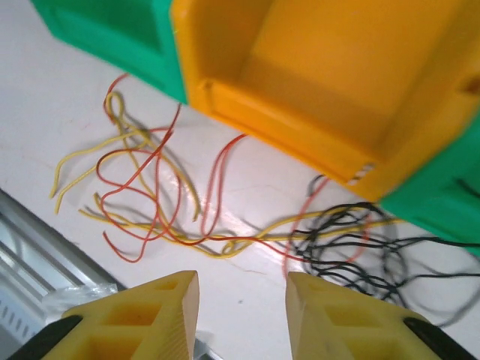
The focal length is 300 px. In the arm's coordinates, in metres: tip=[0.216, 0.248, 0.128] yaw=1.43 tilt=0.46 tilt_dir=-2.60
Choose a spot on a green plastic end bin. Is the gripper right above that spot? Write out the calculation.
Green plastic end bin: pixel (127, 33)
Where the gripper would land: (291, 210)
Error right in the picture: about -0.096 m
Error up in the picture: about 0.113 m
Picture right, in the arm's axes = (cos(yaw), sin(yaw)) = (cos(1.43), sin(1.43)) = (0.140, 0.990)
Picture up, in the arm's axes = (-sin(yaw), cos(yaw)) = (-0.990, 0.140)
Move = error right * picture right + error up * picture up = -0.096 * (0.140, 0.990) + 0.113 * (-0.990, 0.140) = (-0.125, -0.079) m
Goal = tip + move = (0.216, 0.248) + (-0.125, -0.079) = (0.091, 0.169) m
Length of the move = sqrt((-0.125)^2 + (-0.079)^2) = 0.148 m
Lined up (within 0.02 m)? 0.148 >= 0.02, so no
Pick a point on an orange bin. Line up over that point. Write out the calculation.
Orange bin: pixel (364, 86)
Where the gripper would land: (291, 210)
Error right in the picture: about 0.042 m
Error up in the picture: about 0.079 m
Picture right, in the arm's axes = (cos(yaw), sin(yaw)) = (cos(1.43), sin(1.43)) = (0.140, 0.990)
Picture up, in the arm's axes = (-sin(yaw), cos(yaw)) = (-0.990, 0.140)
Move = error right * picture right + error up * picture up = 0.042 * (0.140, 0.990) + 0.079 * (-0.990, 0.140) = (-0.072, 0.053) m
Goal = tip + move = (0.216, 0.248) + (-0.072, 0.053) = (0.144, 0.301) m
Length of the move = sqrt((-0.072)^2 + 0.053^2) = 0.089 m
Lined up before moving (within 0.02 m)? 0.089 >= 0.02, so no
